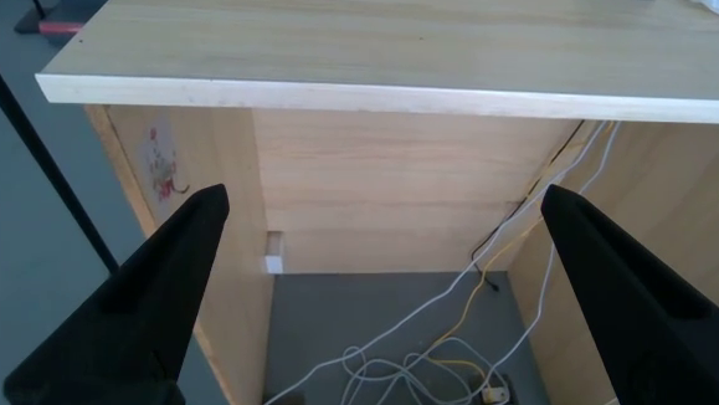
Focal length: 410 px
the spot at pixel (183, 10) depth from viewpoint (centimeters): 29.7
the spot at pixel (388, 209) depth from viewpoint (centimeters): 104.5
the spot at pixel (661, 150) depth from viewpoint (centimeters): 74.6
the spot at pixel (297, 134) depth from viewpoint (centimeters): 85.8
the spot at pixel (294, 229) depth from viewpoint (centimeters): 107.6
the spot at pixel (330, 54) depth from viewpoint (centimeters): 26.1
